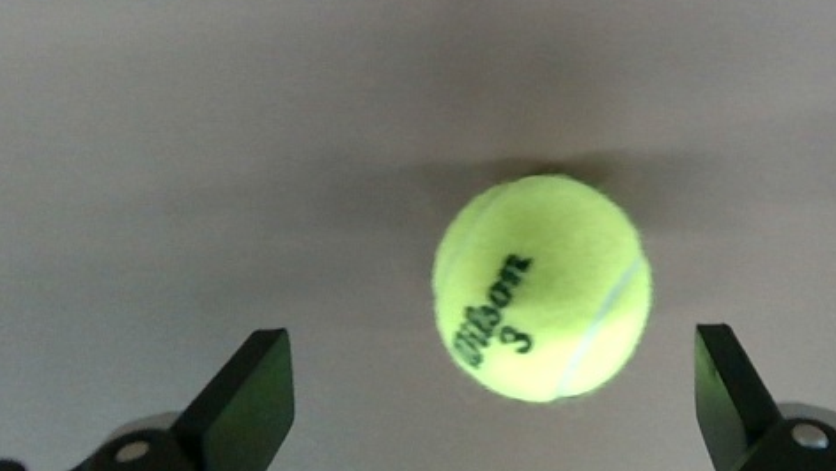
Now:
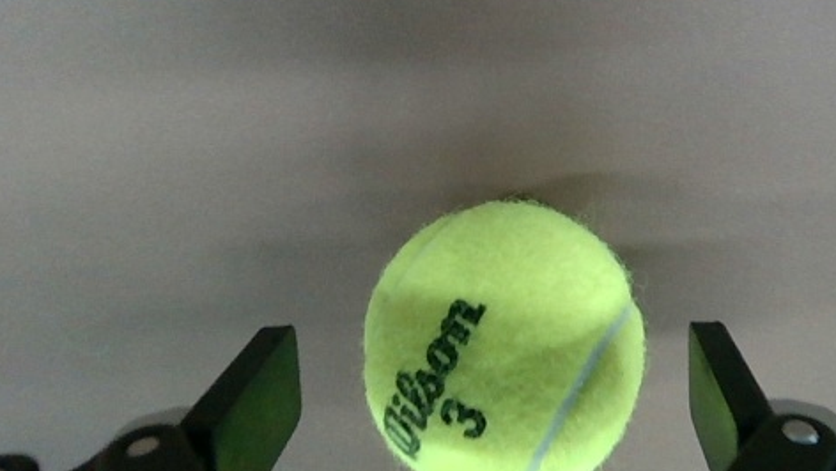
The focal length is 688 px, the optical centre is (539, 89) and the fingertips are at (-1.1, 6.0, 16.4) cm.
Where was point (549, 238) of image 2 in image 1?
[577, 206]
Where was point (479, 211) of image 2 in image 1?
[522, 184]
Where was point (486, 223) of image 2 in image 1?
[528, 196]
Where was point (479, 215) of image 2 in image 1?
[522, 188]
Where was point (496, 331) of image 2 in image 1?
[540, 277]
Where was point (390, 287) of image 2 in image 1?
[456, 244]
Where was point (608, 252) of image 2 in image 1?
[622, 216]
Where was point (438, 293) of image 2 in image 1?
[495, 249]
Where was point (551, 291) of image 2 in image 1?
[580, 248]
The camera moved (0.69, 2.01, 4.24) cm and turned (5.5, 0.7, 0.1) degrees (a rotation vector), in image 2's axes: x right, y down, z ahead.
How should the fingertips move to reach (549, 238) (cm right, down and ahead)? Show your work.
In image 1: (577, 206)
Lens distortion: small
Without the rotation = (577, 206) rotated by (-5.5, -0.7, -0.1) degrees = (570, 275)
Parallax in y = 275 - 238 = 37 px
Pixels from centre = 275 - 89 = 186 px
Depth = (focal length × move down - pixels from centre × move ahead) / parallax = (688 × 2.01 - 186 × 4.24) / 37 = (1382.88 - 788.64) / 37 = 594.24 / 37 = 16.1 cm
Right of the camera = (x - centre x) × depth / focal length = (549 - 539) × 16.1 / 688 = 0.2 cm
Down from the camera = (y - centre y) × depth / focal length = (238 - 89) × 16.1 / 688 = 3.5 cm
Offset = (right, down, depth) - fingertips = (0.2, 3.5, 16.1) - (-1.1, 6.0, 16.4) = (1.3, -2.5, -0.3) cm
Would closing now pinch that exact spot? no
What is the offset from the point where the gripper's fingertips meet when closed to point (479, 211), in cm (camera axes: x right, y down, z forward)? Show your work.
In image 1: (522, 184)
Lens distortion: small
Without the rotation = (522, 184) rotated by (-5.5, -0.7, -0.1) degrees = (513, 253)
Parallax in y = 253 - 211 = 42 px
Pixels from centre = 253 - 89 = 164 px
Depth = (focal length × move down - pixels from centre × move ahead) / parallax = (688 × 2.01 - 164 × 4.24) / 42 = (1382.88 - 695.36) / 42 = 687.52 / 42 = 16.4 cm
Right of the camera = (x - centre x) × depth / focal length = (479 - 539) × 16.4 / 688 = -1.4 cm
Down from the camera = (y - centre y) × depth / focal length = (211 - 89) × 16.4 / 688 = 2.9 cm
Offset = (right, down, depth) - fingertips = (-1.4, 2.9, 16.4) - (-1.1, 6.0, 16.4) = (-0.3, -3.1, 0.0) cm
Would closing now pinch that exact spot? no
